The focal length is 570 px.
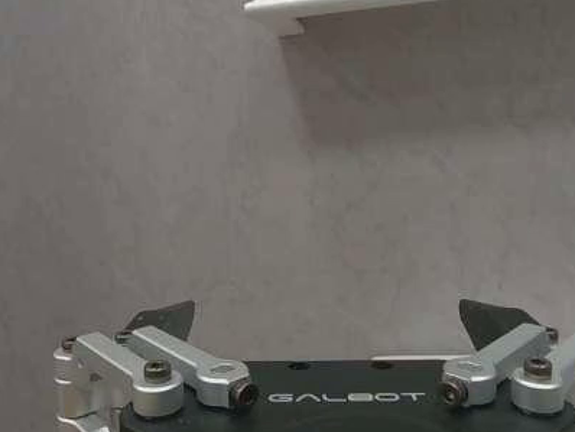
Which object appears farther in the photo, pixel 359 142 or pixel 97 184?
pixel 97 184

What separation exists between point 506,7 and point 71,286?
599mm

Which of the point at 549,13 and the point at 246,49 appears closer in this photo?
the point at 549,13

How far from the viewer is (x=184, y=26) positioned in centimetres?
63.5

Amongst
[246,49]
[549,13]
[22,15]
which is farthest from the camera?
[22,15]

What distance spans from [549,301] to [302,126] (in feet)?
1.066

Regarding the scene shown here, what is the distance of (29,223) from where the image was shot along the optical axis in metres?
0.717

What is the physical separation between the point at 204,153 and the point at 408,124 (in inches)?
9.16

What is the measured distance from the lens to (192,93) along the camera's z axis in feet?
2.119

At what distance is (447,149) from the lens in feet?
1.960

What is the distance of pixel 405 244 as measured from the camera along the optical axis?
2.047 ft

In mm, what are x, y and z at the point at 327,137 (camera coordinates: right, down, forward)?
(44, -86, 622)

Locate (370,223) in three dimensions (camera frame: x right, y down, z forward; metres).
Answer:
(0.092, 0.008, 0.628)

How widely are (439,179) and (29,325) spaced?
0.544m

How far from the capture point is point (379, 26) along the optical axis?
0.590 meters

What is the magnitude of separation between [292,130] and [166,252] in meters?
0.211

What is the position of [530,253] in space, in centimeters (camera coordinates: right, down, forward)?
(25.8, 4.0, 59.8)

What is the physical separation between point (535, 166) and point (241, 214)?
0.323 meters

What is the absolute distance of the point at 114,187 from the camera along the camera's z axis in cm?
68.5

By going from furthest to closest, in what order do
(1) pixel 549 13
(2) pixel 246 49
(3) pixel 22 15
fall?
(3) pixel 22 15 → (2) pixel 246 49 → (1) pixel 549 13

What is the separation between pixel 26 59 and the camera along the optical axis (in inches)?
26.88

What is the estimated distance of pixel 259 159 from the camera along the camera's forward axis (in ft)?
2.107

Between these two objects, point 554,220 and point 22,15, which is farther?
point 22,15
